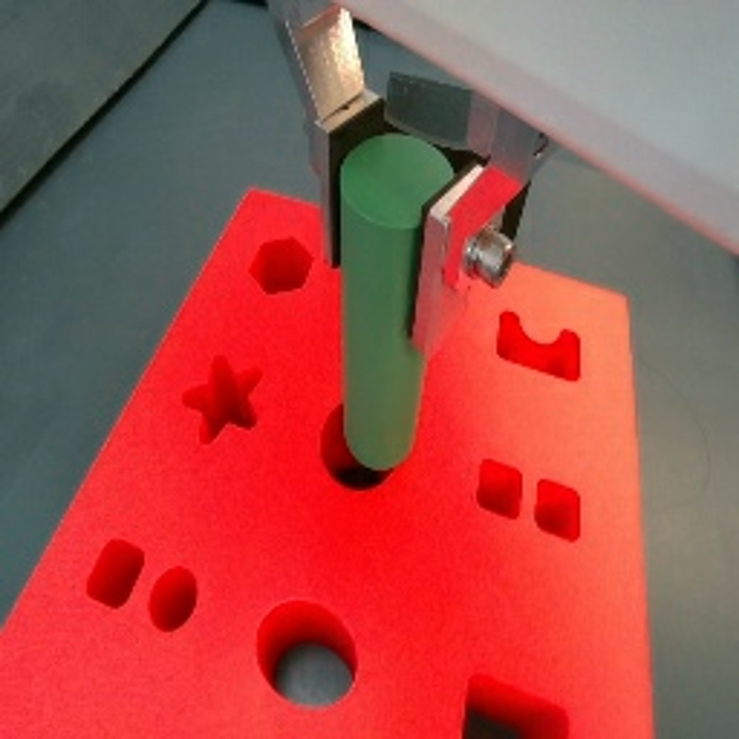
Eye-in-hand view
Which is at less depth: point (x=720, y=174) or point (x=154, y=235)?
point (x=720, y=174)

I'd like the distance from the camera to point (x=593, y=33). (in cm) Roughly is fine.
roughly 6 centimetres

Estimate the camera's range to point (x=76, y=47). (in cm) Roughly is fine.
roughly 38 centimetres

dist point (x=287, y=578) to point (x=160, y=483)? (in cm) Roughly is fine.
roughly 6 centimetres

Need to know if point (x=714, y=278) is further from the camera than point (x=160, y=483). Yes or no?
yes

